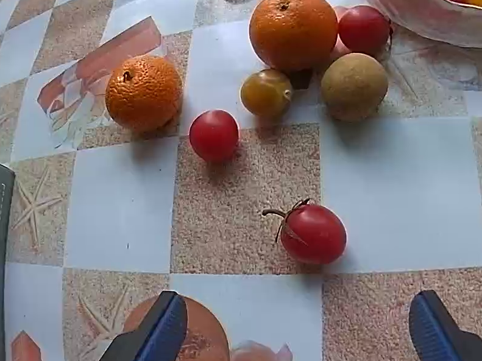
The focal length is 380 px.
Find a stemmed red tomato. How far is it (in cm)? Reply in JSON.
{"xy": [312, 235], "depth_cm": 12.9}
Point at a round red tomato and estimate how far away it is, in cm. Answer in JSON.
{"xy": [213, 134], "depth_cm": 14.6}
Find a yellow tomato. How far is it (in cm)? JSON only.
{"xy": [266, 93], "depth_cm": 14.6}
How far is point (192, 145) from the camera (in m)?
0.151
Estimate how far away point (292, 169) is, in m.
0.155
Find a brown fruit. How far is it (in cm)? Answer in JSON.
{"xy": [353, 87], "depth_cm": 13.6}
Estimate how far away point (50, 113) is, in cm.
19.0
